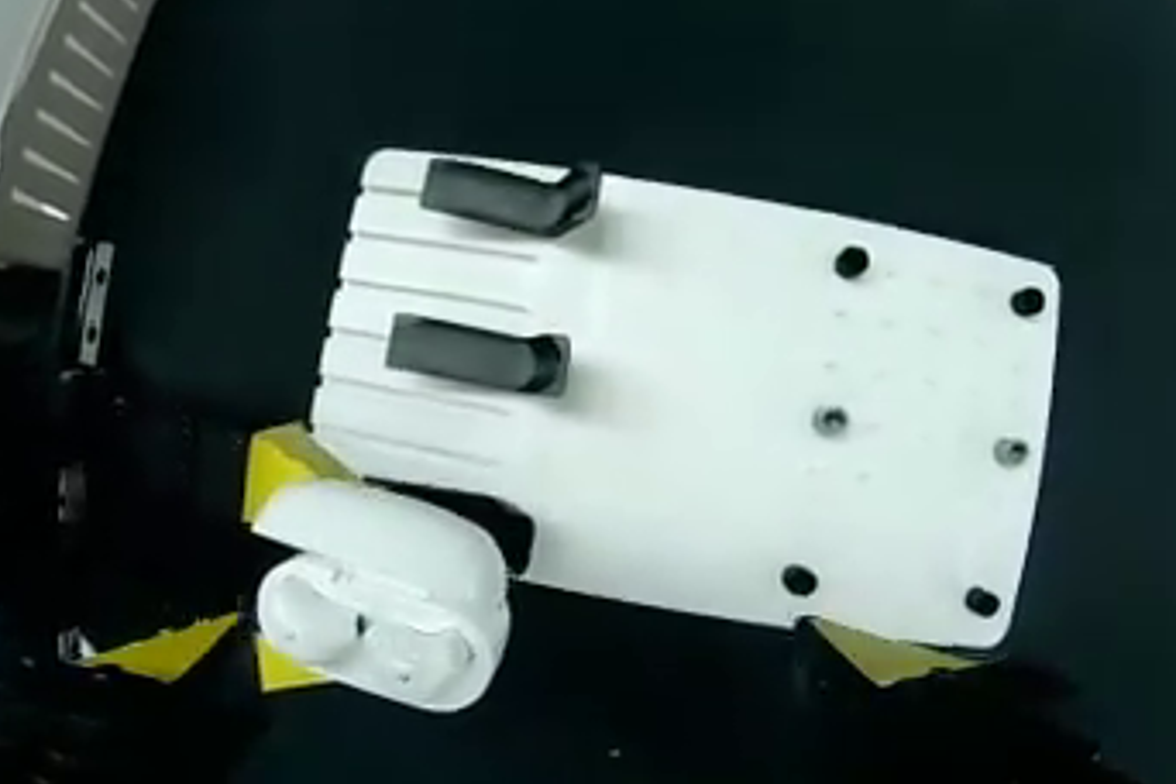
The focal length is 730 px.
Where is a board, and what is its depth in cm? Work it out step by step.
Pixel: (789, 324)
Edge pixels: (649, 601), (719, 195)
Span in pixels = √((719 − 649)² + (601 − 195)²) = 412 px
Actual span ≈ 15.9 cm
Depth = focal length × actual span / span in pixels = 730 × 15.9 / 412 = 28.2 cm
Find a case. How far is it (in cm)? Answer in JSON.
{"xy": [383, 603], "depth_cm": 12.9}
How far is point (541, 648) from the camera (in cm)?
27.2
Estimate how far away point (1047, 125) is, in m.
0.257
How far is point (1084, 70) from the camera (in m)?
0.255
